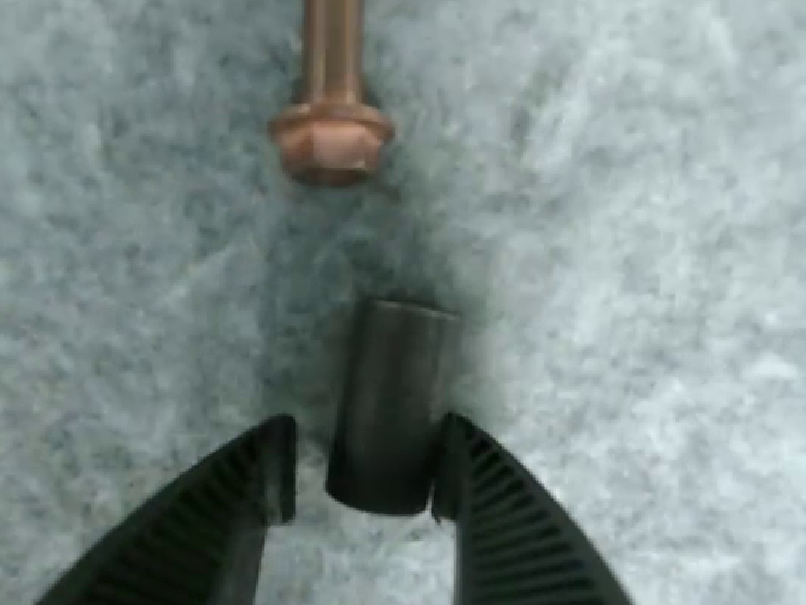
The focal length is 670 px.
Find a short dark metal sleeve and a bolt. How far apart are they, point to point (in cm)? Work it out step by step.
Short dark metal sleeve: at (386, 444), depth ~ 11.0 cm
Bolt: at (331, 136), depth ~ 10.1 cm
Gap in the image plane ~ 4.9 cm
Depth gap = 11.0 - 10.1 = 0.9 cm
Straight-line distance = sqrt(gap in the image plane**2 + depth gap**2) = sqrt(4.9**2 + 0.9**2) = 5.0 cm
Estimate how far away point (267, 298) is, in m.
0.116
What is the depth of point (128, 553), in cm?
8.8
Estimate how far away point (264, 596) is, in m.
0.122
